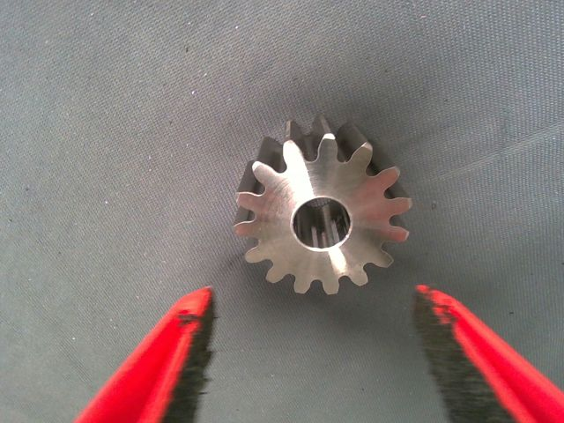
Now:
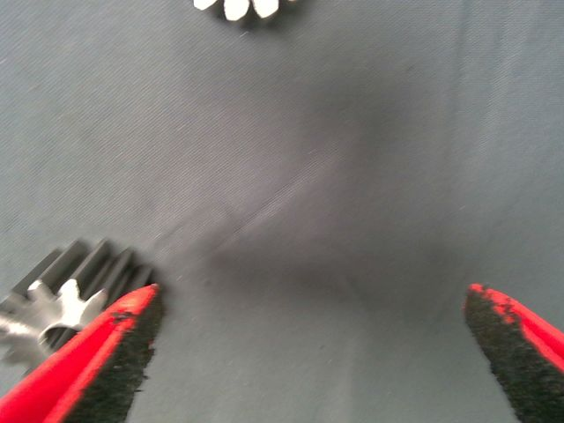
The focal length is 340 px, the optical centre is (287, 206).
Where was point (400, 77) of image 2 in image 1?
out of view
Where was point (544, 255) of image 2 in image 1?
out of view
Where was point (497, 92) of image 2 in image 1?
out of view
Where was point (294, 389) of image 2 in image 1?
hidden
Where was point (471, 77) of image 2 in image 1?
out of view
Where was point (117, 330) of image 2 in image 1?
on the gripper
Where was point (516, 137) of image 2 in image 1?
out of view
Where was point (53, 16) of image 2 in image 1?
out of view
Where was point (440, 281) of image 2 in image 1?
out of view
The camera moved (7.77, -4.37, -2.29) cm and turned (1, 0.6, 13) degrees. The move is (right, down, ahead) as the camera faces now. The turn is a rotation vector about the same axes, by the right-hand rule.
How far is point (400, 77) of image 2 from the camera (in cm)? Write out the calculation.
Match in image 1: out of view, so can't triangulate
Depth by eye: about 11.8 cm
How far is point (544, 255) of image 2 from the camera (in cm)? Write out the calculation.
Match in image 1: out of view, so can't triangulate
Depth by eye: about 14.9 cm
